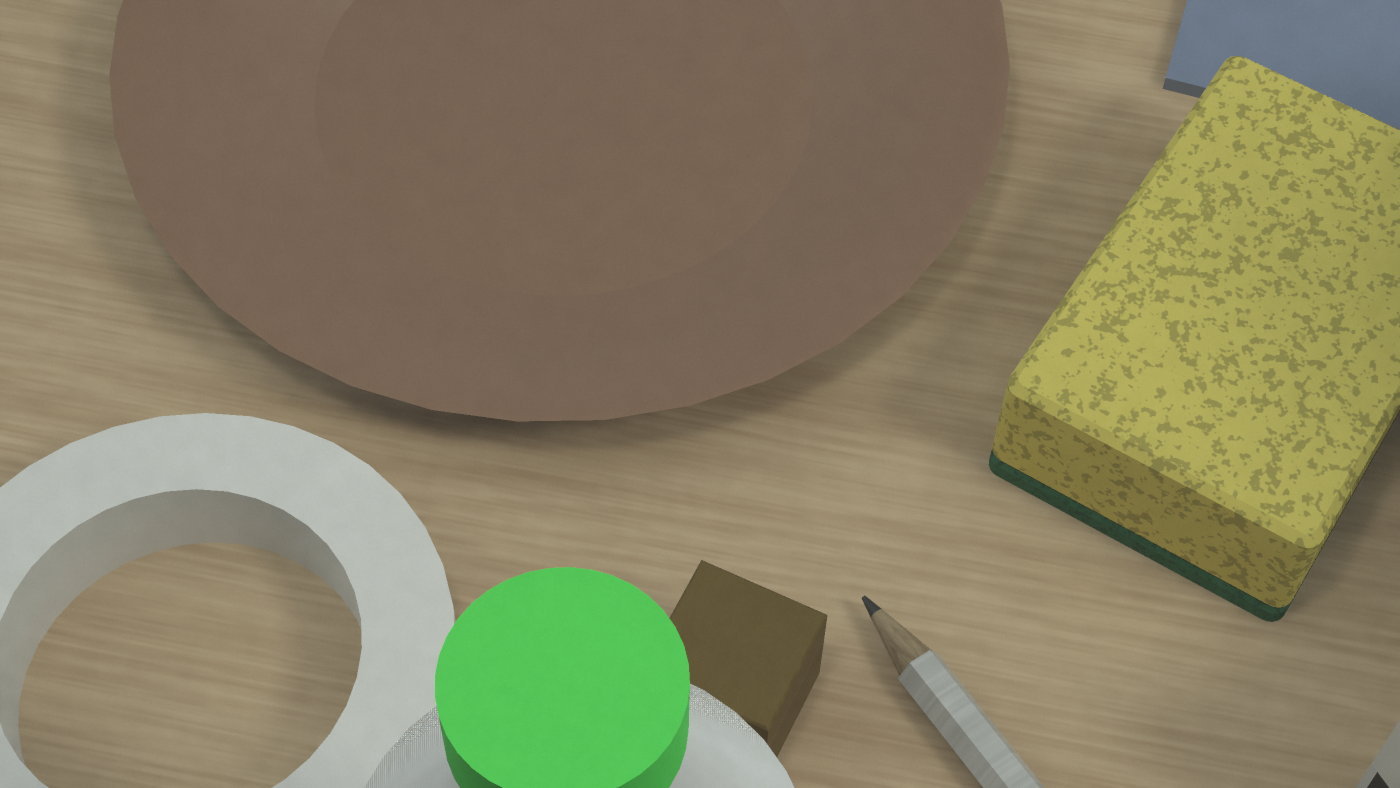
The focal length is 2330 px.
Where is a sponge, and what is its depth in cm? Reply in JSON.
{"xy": [1226, 344], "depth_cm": 51.0}
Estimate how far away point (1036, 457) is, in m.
0.52
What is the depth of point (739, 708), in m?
0.47
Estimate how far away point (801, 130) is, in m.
0.58
